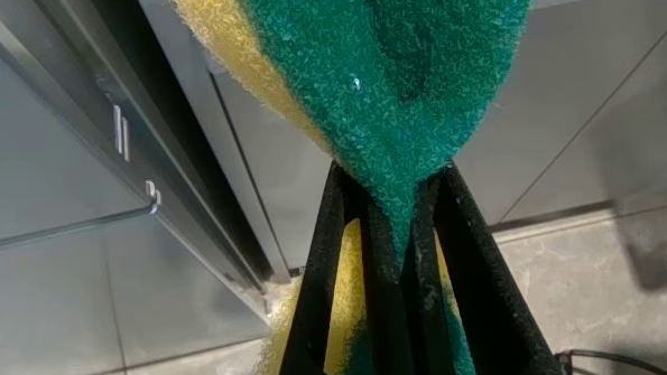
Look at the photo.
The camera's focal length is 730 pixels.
In this image, the depth of point (135, 87) is roughly 37.4 cm.
From the lens, point (610, 228) is about 118.6 cm away.
The depth of point (579, 279) is 115.5 cm.
Point (135, 87) and point (84, 43) are 6.4 cm apart.
